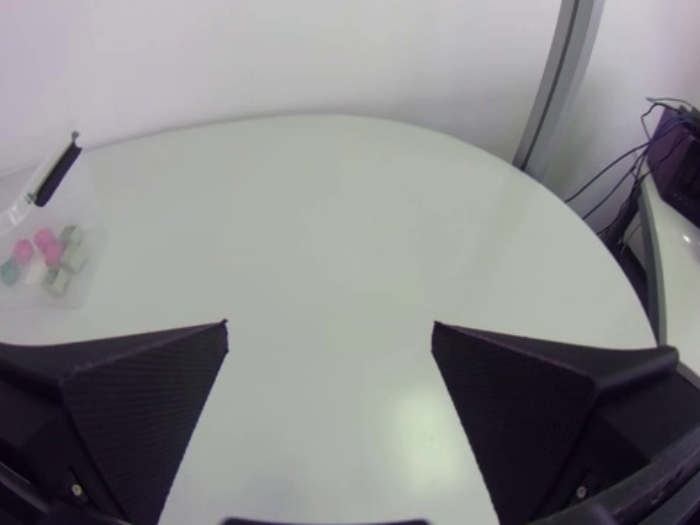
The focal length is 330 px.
Can you measure the surface at (374, 206) to the surface at (385, 201)? (Unit: inches) Reply in plain English.
Answer: Roughly 0.8 inches.
In three-dimensional space, how far apart are the surface at (411, 398) and the surface at (271, 139)? (Unit: inches) Reply in plain English.
Answer: About 18.8 inches, straight-line.
Estimate the distance between the camera and the surface at (385, 201). (Unit: inches) Reply in plain English.
Answer: 17.9 inches from the camera.
Could you estimate how far the surface at (607, 209) is from the camera? (Unit: inches) Reply in plain English.
Answer: The surface at (607, 209) sits about 40.9 inches away.
Is the surface at (260, 220) nearer the camera than the surface at (288, 460) is? Reply YES or NO.
Answer: NO
